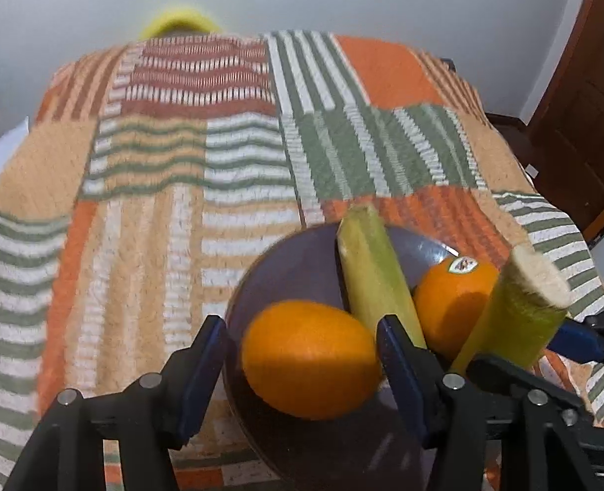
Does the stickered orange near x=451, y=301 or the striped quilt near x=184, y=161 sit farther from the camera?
Farther: the striped quilt
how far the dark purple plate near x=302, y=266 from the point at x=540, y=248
roughly 24.6 cm
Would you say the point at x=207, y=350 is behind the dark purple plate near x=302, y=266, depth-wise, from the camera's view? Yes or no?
no
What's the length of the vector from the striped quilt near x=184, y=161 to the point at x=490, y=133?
Estimated: 40.2 cm.
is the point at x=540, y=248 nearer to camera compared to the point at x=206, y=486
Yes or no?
no
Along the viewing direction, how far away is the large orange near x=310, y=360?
Estimated at 10.2 cm.
